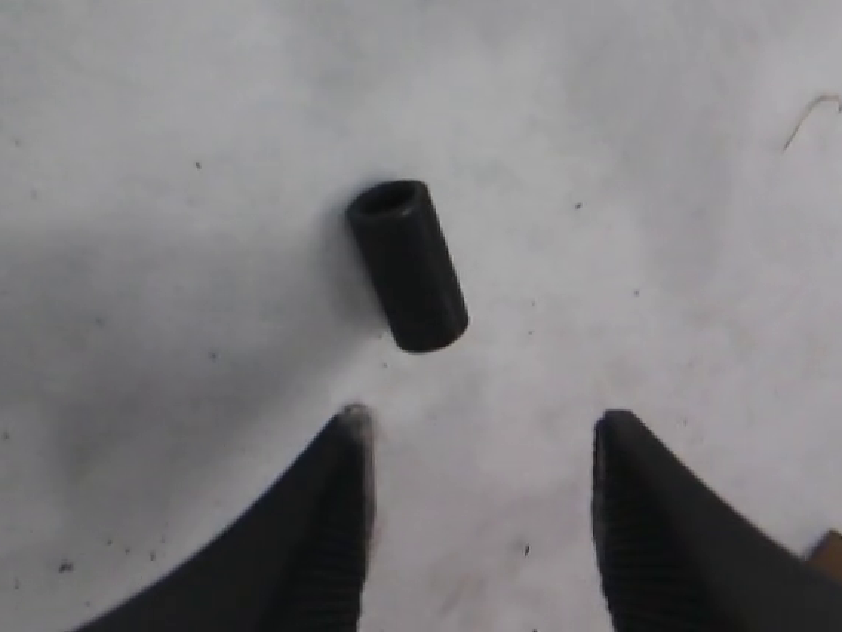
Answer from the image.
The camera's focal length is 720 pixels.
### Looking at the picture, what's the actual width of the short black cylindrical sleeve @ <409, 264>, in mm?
17 millimetres.

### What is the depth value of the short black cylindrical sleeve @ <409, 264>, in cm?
14.6 centimetres.

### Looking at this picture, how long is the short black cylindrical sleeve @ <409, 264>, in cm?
3.7 centimetres.

